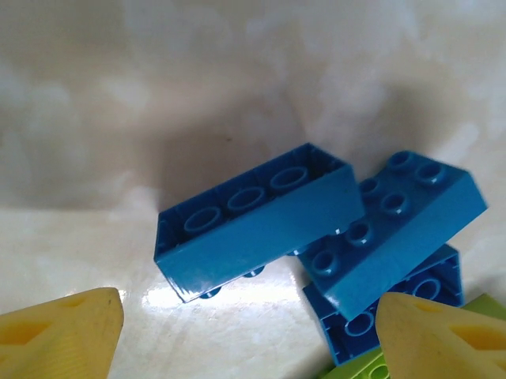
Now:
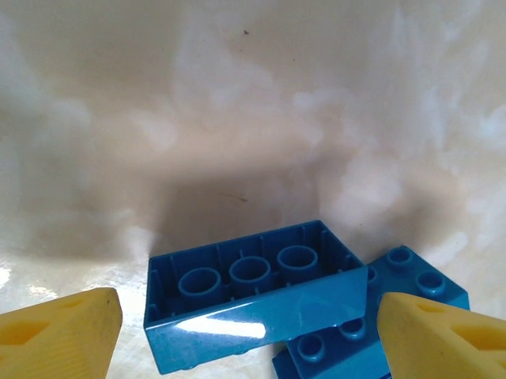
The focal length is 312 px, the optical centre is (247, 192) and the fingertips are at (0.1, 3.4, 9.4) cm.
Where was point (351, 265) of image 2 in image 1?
[336, 167]
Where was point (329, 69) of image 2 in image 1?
out of view
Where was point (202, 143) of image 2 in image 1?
[172, 93]
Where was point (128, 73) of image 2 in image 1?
[88, 45]
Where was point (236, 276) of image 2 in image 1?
[233, 206]
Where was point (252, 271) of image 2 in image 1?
[248, 198]
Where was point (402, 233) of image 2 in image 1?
[400, 138]
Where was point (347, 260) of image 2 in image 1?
[333, 165]
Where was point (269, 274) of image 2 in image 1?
[262, 196]
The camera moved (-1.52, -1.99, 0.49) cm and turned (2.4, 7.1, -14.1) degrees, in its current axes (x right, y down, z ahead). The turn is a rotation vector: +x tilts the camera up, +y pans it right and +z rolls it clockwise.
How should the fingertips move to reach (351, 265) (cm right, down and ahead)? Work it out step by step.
Match in image 1: (336, 167)
Lens distortion: small
Corrected for the turn = (336, 167) rotated by (-2.4, -7.1, 14.1) degrees = (297, 198)
Shift in y = 198 − 265 = -67 px
Pixels from centre = 198 − 192 = 6 px
Depth = (focal length × move down − pixels from centre × move ahead) / shift = (312 × (-1.99) − 6 × 0.49) / (-67) = (-620.88 − 2.94) / (-67) = -623.82 / (-67) = 9.3 cm
Right of the camera = (x − centre x) × depth / focal length = (351 − 247) × 9.3 / 312 = 3.1 cm
Down from the camera = (y − centre y) × depth / focal length = (265 − 192) × 9.3 / 312 = 2.2 cm
From the fingertips = (right, down, depth) − fingertips = (3.1, 2.2, 9.3) − (0.1, 3.4, 9.4) = (3.0, -1.2, -0.1) cm
If I closed now, would that point be between the fingertips? maybe
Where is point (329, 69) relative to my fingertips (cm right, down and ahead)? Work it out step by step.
Match in image 1: out of view, so can't triangulate
Depth by eye ≈ 9.7 cm
Right of the camera = (x − centre x) × depth / focal length = (329 − 247) × 9.7 / 312 = 2.5 cm
Down from the camera = (y − centre y) × depth / focal length = (69 − 192) × 9.7 / 312 = -3.8 cm
From the fingertips = (right, down, depth) − fingertips = (2.5, -3.8, 9.7) − (0.1, 3.4, 9.4) = (2.4, -7.2, 0.3) cm
If I closed now, would that point be between the fingertips? no
